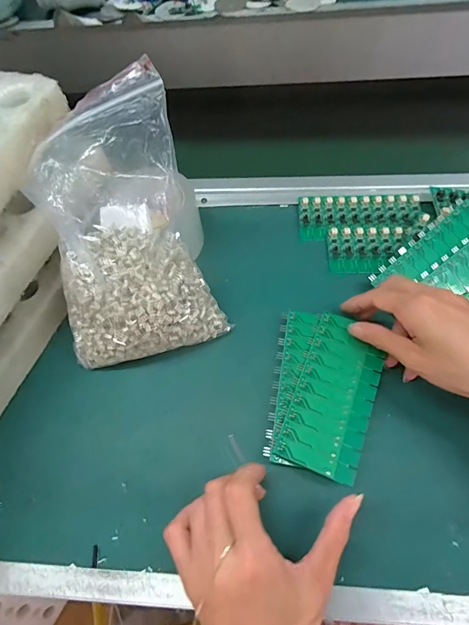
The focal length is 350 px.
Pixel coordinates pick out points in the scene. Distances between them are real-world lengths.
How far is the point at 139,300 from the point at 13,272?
109 millimetres

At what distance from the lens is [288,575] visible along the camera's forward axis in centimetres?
21.3

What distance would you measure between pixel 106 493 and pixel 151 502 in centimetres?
4.0

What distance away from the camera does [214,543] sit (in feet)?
0.719

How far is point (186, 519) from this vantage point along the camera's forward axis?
241 millimetres

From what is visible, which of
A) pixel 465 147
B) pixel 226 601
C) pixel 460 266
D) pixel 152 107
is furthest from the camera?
pixel 465 147

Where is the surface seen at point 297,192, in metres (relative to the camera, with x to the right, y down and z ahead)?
(0.077, -0.147, 0.426)

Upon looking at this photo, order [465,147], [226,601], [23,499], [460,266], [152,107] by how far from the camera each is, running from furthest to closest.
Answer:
[465,147]
[460,266]
[23,499]
[152,107]
[226,601]

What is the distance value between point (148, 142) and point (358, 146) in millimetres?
376

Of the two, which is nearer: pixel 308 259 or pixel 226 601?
pixel 226 601

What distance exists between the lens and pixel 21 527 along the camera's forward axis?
278 mm

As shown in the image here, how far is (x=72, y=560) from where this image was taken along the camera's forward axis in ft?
0.869

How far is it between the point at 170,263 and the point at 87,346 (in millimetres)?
104

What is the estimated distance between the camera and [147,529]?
27.0 cm

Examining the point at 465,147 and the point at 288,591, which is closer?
the point at 288,591

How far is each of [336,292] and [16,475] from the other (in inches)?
13.48

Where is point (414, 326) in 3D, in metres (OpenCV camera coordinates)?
(0.133, 0.010, 0.257)

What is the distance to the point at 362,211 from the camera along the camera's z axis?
40.2cm

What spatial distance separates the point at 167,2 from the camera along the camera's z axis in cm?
66.8

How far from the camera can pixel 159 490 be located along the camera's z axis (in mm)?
283

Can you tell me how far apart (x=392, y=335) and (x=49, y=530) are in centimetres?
31.5

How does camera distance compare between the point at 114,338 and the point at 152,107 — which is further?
the point at 114,338

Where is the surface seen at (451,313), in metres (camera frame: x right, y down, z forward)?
(0.156, 0.001, 0.249)
